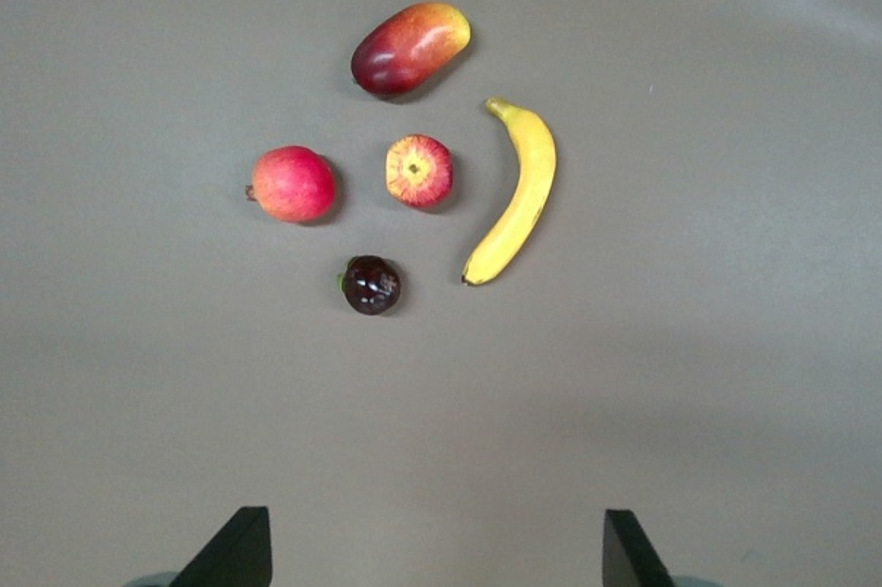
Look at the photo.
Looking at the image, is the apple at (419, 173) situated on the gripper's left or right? left
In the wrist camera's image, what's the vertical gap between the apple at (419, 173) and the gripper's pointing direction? up 173 mm
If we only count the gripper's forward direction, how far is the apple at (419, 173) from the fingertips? 392 mm
